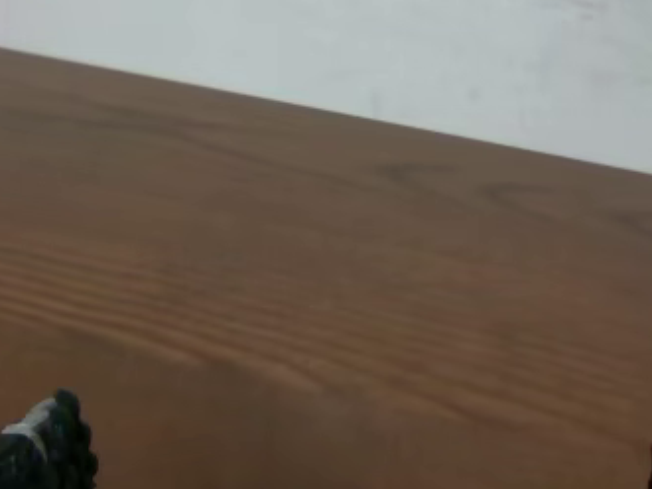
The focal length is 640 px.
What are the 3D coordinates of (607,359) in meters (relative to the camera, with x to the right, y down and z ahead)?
(0.165, 0.067, 0.364)

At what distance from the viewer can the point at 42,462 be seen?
9.3 cm

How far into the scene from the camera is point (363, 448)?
29.7 centimetres

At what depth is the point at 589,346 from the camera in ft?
1.22

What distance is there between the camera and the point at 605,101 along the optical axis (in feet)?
1.84

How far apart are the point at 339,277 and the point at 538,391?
0.14 meters

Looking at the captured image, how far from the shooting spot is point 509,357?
0.36 m

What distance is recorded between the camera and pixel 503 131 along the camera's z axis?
0.59 m

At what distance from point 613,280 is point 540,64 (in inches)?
8.76

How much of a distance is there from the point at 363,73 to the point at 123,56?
0.768ft

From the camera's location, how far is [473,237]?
0.46 m

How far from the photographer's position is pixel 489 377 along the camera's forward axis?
13.48 inches

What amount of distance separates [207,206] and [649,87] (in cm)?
39.9

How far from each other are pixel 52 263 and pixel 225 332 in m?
0.12

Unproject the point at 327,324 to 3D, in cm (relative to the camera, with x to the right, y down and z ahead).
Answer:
(0.2, 4.5, 36.6)

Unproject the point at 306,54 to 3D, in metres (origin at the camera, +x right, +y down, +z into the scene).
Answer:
(-0.017, -0.176, 0.590)

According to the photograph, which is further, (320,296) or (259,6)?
(259,6)

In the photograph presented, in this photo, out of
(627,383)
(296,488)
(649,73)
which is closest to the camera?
(296,488)

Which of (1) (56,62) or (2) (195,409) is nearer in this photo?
(2) (195,409)

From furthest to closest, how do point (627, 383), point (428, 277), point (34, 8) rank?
point (34, 8) > point (428, 277) > point (627, 383)

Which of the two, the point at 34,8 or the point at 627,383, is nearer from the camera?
the point at 627,383

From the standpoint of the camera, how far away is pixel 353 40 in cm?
57.5

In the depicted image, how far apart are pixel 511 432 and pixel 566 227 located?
0.22 metres
